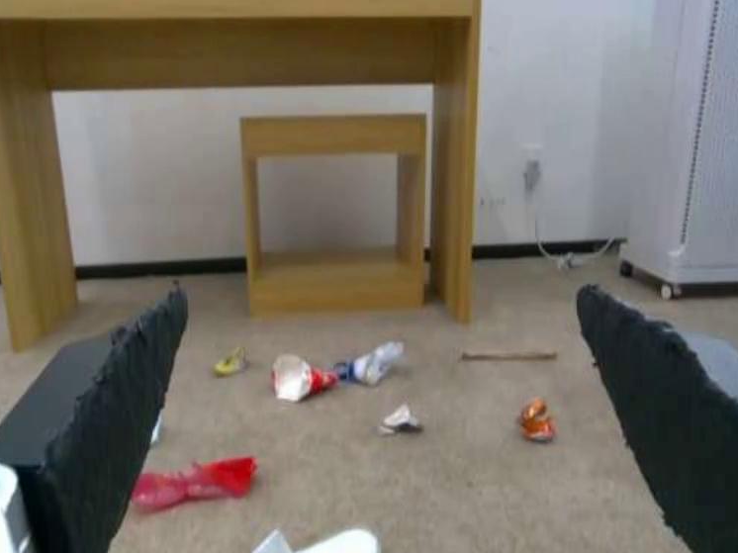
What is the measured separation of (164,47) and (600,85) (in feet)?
5.823

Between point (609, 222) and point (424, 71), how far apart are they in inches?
43.86

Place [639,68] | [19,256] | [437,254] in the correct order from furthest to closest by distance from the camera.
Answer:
[639,68] → [437,254] → [19,256]

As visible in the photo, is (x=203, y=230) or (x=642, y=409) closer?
(x=642, y=409)

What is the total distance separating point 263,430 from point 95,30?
1.198 m

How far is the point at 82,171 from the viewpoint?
1843mm

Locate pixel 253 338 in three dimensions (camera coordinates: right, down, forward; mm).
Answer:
(-346, 141, 1388)

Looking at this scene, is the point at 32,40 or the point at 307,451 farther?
the point at 32,40

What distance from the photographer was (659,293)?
1.754 meters

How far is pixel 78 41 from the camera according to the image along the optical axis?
4.937ft

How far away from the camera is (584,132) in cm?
213.7

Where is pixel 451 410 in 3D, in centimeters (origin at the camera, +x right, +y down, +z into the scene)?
(18.6, 22.8, 106.7)

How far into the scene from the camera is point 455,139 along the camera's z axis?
58.72 inches

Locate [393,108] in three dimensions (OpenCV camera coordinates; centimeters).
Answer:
(9.9, -52.6, 200.3)

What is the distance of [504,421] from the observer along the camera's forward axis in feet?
3.356

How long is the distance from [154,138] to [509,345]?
4.846 ft

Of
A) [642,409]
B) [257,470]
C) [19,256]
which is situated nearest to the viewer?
[642,409]

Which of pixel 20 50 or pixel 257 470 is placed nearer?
pixel 257 470

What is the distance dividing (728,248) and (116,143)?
7.472 ft

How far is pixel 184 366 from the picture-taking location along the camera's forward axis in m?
1.236

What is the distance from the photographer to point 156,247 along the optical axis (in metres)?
1.928

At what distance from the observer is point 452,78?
1507mm

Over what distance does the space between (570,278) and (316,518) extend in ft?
4.826
